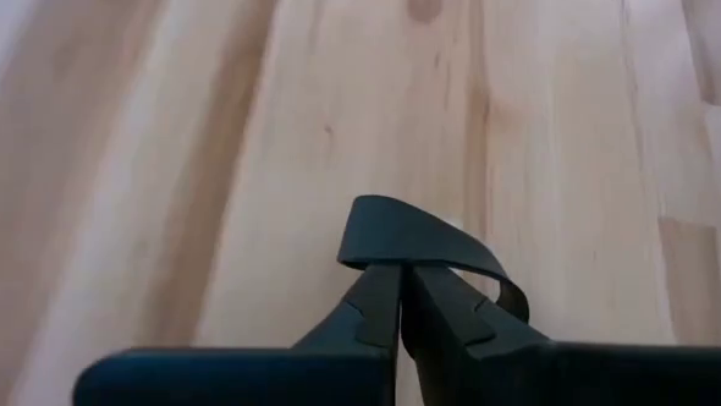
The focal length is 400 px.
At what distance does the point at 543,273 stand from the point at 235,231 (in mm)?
117

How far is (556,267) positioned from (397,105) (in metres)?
0.09

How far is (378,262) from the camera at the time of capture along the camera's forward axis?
0.10 m

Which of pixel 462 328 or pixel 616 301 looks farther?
pixel 616 301

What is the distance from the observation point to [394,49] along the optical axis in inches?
6.81

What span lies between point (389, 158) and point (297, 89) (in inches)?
1.79

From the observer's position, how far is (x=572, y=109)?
0.599ft

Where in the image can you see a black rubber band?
[405, 236]

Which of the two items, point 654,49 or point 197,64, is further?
point 654,49

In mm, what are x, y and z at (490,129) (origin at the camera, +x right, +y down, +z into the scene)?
(56, -32, 170)

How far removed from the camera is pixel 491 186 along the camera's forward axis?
0.16m

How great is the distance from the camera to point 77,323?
0.390 feet

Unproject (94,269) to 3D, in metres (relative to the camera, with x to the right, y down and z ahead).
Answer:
(-0.083, 0.021, 0.124)

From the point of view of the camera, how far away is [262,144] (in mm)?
147

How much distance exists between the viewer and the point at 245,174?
14.3 centimetres

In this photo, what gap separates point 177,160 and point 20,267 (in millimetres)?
55

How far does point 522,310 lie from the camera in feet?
0.48

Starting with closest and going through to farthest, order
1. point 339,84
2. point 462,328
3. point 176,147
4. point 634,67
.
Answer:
point 462,328 → point 176,147 → point 339,84 → point 634,67
